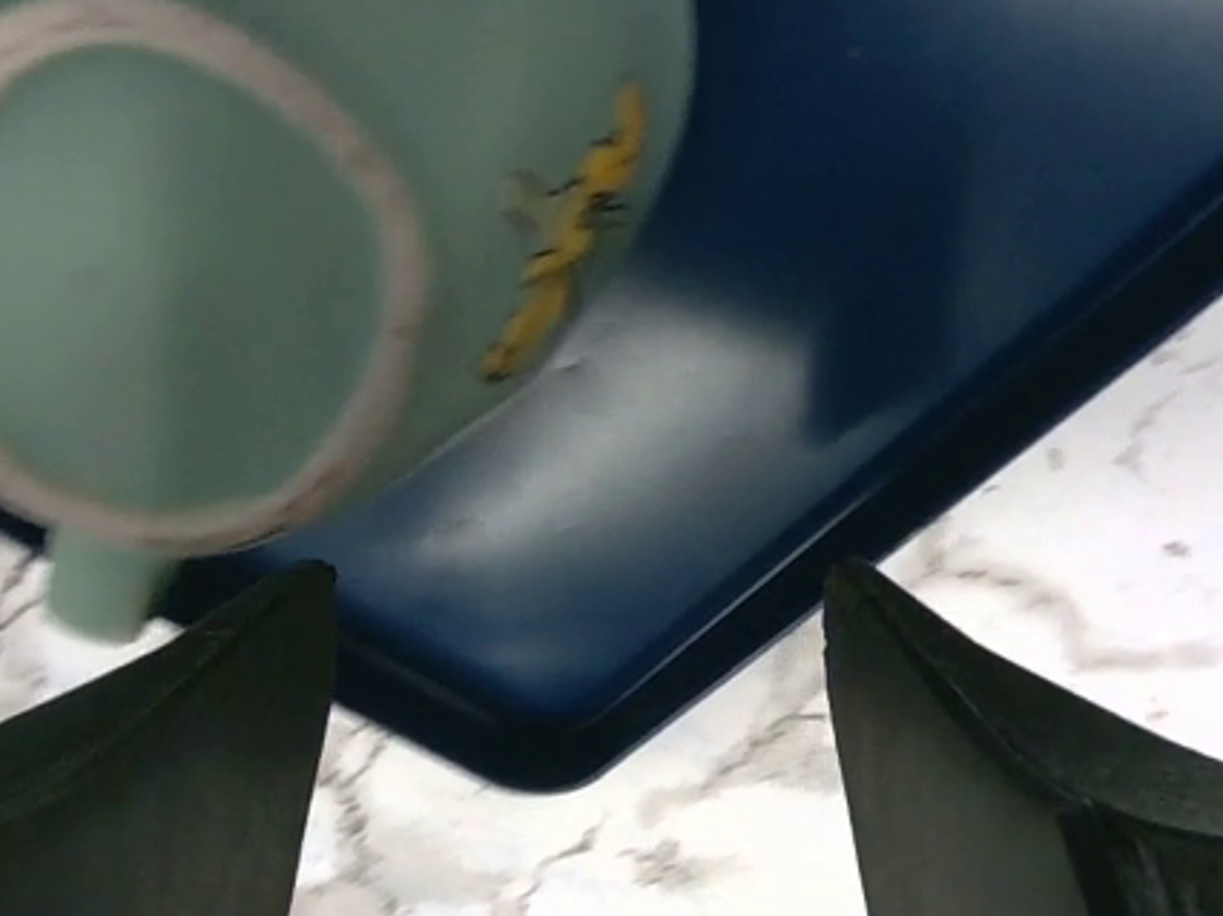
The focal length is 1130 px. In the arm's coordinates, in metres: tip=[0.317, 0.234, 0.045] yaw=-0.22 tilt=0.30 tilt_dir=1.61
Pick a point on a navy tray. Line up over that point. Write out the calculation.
Navy tray: at (1066, 21)
Spot straight below the gripper: (597, 475)
Gap right in the picture ≈ 0.057 m
Gap up in the picture ≈ 0.067 m
Picture right, in the arm's axes = (cos(yaw), sin(yaw)) = (cos(-0.22), sin(-0.22)) = (0.976, -0.218)
Picture up, in the arm's axes = (-sin(yaw), cos(yaw)) = (0.218, 0.976)
Move = gap right × picture right + gap up × picture up = 0.057 × (0.976, -0.218) + 0.067 × (0.218, 0.976) = (0.070, 0.053) m
Target = tip + move = (0.317, 0.234) + (0.070, 0.053) = (0.387, 0.287) m
Length of the move = √(0.070² + 0.053²) = 0.088 m
Lined up before moving (within 0.02 m)? 0.088 ≥ 0.02, so no
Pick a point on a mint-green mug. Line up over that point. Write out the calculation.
Mint-green mug: at (288, 76)
Spot straight below the gripper: (597, 475)
Gap right in the picture ≈ -0.016 m
Gap up in the picture ≈ 0.075 m
Picture right, in the arm's axes = (cos(yaw), sin(yaw)) = (cos(-0.22), sin(-0.22)) = (0.976, -0.218)
Picture up, in the arm's axes = (-sin(yaw), cos(yaw)) = (0.218, 0.976)
Move = gap right × picture right + gap up × picture up = -0.016 × (0.976, -0.218) + 0.075 × (0.218, 0.976) = (0.001, 0.077) m
Target = tip + move = (0.317, 0.234) + (0.001, 0.077) = (0.318, 0.311) m
Length of the move = √(0.001² + 0.077²) = 0.077 m
Lined up before moving (within 0.02 m)? 0.077 ≥ 0.02, so no
